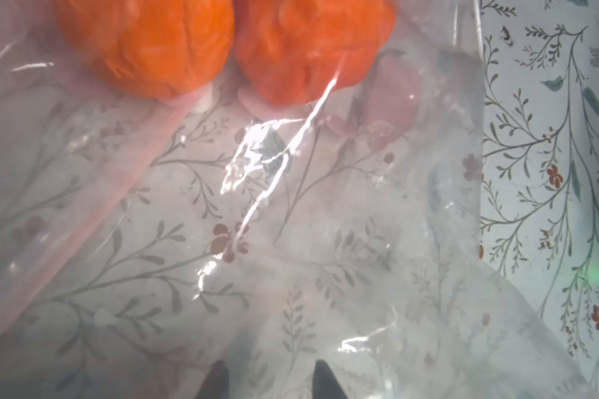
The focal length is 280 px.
gripper too close to the zip-top bag at pixel (323, 247). which way should it move sideways, left or right?
Left
would the orange at pixel (145, 29) travel farther from the camera or closer to it on its way to the zip-top bag at pixel (323, 247)?
Farther
In the picture, would the zip-top bag at pixel (323, 247) be moved right or left to get to the orange at pixel (145, 29)?
Left
In the camera image, is the orange at pixel (145, 29) up or down from the zip-top bag at pixel (323, 247)?
Up
